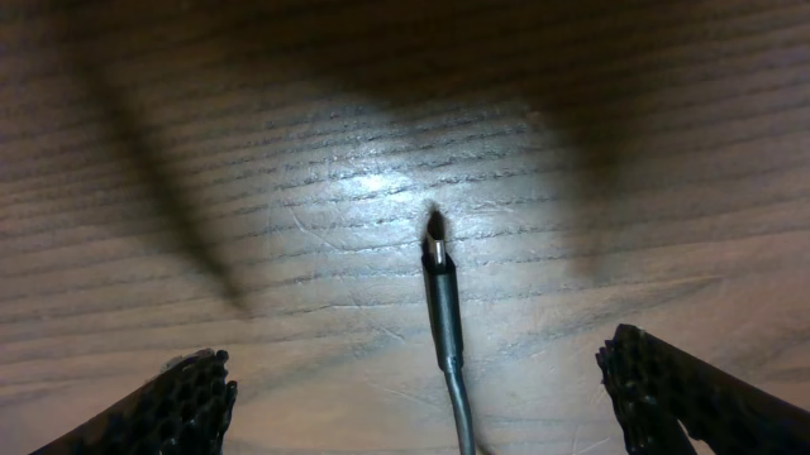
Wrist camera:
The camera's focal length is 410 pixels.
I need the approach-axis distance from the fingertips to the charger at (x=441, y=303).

1.6 centimeters ahead.

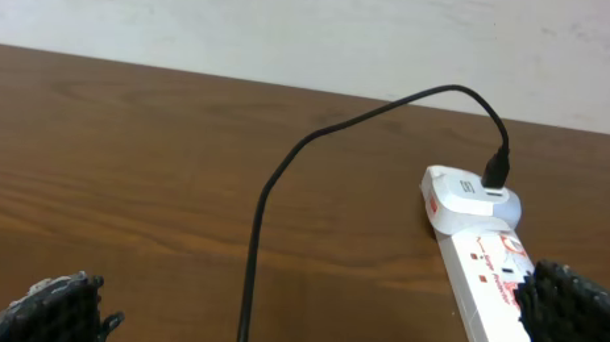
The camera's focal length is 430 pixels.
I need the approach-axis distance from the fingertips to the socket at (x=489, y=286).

15.9 centimeters ahead.

